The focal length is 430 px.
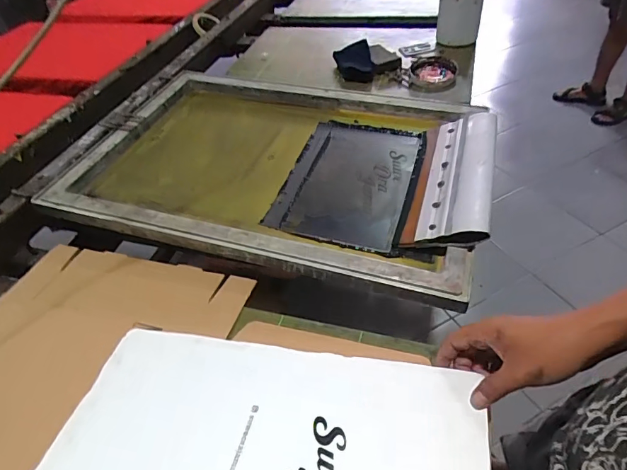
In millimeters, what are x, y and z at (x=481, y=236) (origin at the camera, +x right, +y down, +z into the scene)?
(212, 2, 542)

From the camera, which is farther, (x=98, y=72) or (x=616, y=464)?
(x=98, y=72)

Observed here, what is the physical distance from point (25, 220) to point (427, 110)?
0.74m

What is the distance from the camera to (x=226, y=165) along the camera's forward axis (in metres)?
0.78

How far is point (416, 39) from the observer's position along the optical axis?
1.11 metres

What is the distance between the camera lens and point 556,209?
1845mm

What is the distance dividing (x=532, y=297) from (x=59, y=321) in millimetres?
1742

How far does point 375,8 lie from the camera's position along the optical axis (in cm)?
128.5

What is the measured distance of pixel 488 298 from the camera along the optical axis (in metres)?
1.74

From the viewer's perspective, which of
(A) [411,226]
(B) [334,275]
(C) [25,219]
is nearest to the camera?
(B) [334,275]

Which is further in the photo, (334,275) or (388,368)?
(334,275)

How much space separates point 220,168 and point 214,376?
1.360ft

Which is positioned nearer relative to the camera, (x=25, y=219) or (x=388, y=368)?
(x=388, y=368)

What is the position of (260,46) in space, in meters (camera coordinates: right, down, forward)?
(-0.146, -0.516, 1.176)

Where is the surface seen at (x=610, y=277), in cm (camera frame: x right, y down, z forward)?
(122.2, 17.6, 177.0)

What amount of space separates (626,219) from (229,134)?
69.21 inches

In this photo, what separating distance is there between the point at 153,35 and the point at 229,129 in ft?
2.26

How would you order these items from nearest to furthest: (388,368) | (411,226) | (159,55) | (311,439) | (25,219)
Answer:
(311,439) < (388,368) < (411,226) < (25,219) < (159,55)

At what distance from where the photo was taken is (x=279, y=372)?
458mm

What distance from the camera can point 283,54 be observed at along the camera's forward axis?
114.6 cm

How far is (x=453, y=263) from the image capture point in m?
0.55

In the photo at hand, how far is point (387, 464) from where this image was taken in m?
0.38

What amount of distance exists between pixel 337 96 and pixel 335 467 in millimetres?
696
